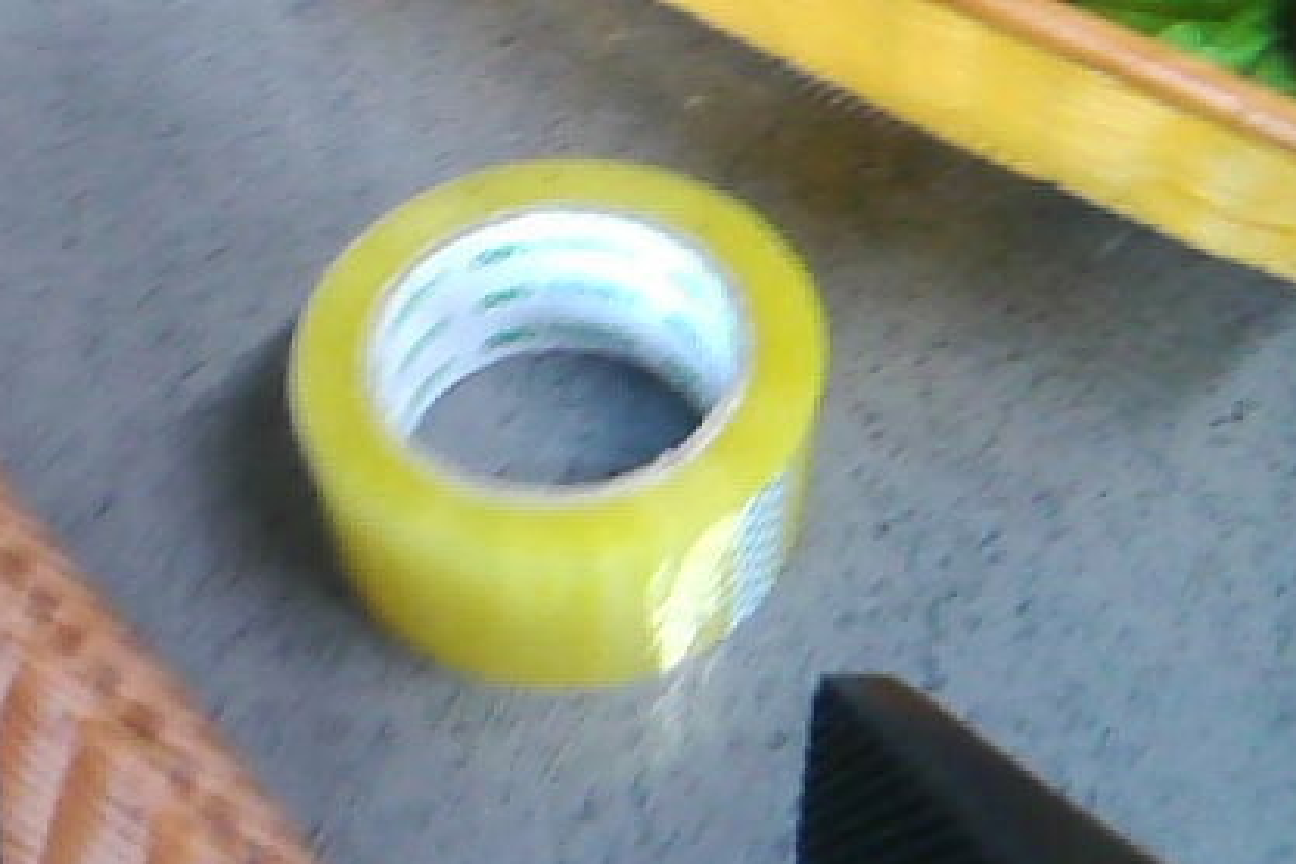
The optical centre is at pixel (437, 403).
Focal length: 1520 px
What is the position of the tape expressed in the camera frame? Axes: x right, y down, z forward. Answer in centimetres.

[3.0, 3.5, 29.6]

